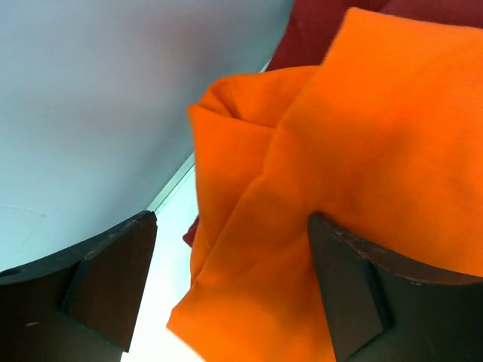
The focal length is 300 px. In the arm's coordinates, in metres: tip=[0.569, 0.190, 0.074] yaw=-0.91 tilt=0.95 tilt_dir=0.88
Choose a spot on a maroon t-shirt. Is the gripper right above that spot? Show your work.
Maroon t-shirt: at (316, 30)
Where the gripper would land: (232, 217)
Error right in the image ≈ 0.040 m
Error up in the image ≈ 0.109 m
Image right, in the arm's axes = (cos(yaw), sin(yaw)) = (cos(-0.91), sin(-0.91)) = (0.614, -0.790)
Image up, in the arm's axes = (-sin(yaw), cos(yaw)) = (0.790, 0.614)
Move = error right × image right + error up × image up = 0.040 × (0.614, -0.790) + 0.109 × (0.790, 0.614) = (0.111, 0.035) m
Goal = tip + move = (0.569, 0.190) + (0.111, 0.035) = (0.680, 0.225) m
Length of the move = √(0.111² + 0.035²) = 0.116 m
Lined up (within 0.02 m)? 0.116 ≥ 0.02, so no
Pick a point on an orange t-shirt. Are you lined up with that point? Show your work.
Orange t-shirt: at (362, 136)
Where the gripper would land: (232, 217)
Error right in the image ≈ 0.062 m
Error up in the image ≈ 0.037 m
Image right, in the arm's axes = (cos(yaw), sin(yaw)) = (cos(-0.91), sin(-0.91)) = (0.614, -0.790)
Image up, in the arm's axes = (-sin(yaw), cos(yaw)) = (0.790, 0.614)
Move = error right × image right + error up × image up = 0.062 × (0.614, -0.790) + 0.037 × (0.790, 0.614) = (0.067, -0.026) m
Goal = tip + move = (0.569, 0.190) + (0.067, -0.026) = (0.636, 0.164) m
Length of the move = √(0.067² + (-0.026)²) = 0.072 m
Lined up (within 0.02 m)? 0.072 ≥ 0.02, so no
